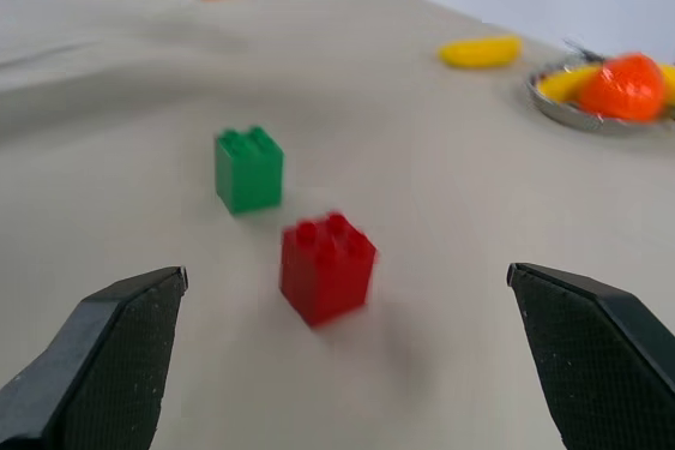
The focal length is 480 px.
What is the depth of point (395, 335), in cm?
21.6
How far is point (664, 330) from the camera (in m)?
0.07
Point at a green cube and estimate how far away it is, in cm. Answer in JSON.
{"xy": [247, 157], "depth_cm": 26.1}
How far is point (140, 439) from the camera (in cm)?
7.7
